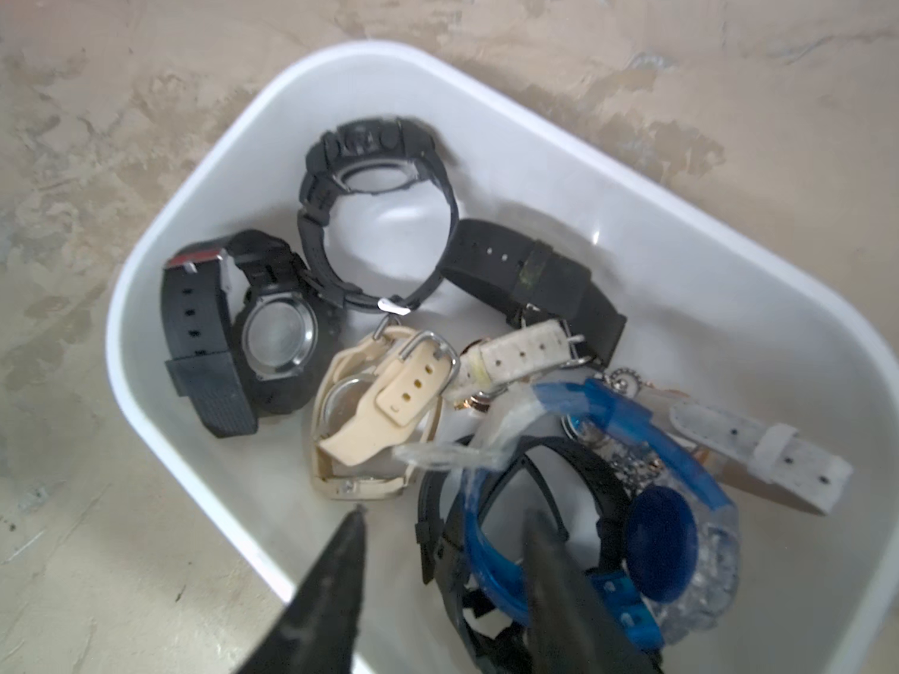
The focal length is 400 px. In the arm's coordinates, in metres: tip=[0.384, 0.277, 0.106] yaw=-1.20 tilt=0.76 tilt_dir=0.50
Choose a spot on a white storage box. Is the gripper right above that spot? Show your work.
White storage box: at (739, 333)
Spot straight below the gripper: (461, 516)
Error right in the image ≈ 0.103 m
Error up in the image ≈ 0.059 m
Image right, in the arm's axes = (cos(yaw), sin(yaw)) = (cos(-1.20), sin(-1.20)) = (0.362, -0.932)
Image up, in the arm's axes = (-sin(yaw), cos(yaw)) = (0.932, 0.362)
Move = error right · image right + error up · image up = 0.103 · (0.362, -0.932) + 0.059 · (0.932, 0.362) = (0.092, -0.075) m
Goal = tip + move = (0.384, 0.277) + (0.092, -0.075) = (0.476, 0.202) m
Distance to move = √(0.092² + (-0.075)²) = 0.119 m
Lined up (within 0.02 m)? 0.119 ≥ 0.02, so no
